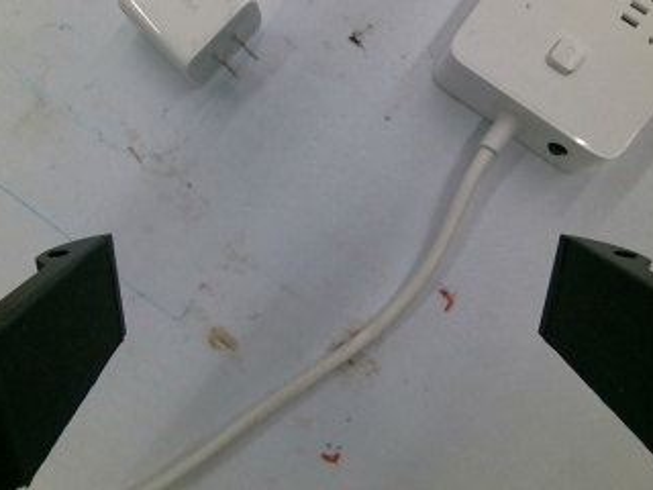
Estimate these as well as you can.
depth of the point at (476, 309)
220mm

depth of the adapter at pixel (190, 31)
195mm

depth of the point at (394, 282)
221mm

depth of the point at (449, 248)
221mm

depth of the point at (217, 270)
221mm

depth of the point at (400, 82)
222mm

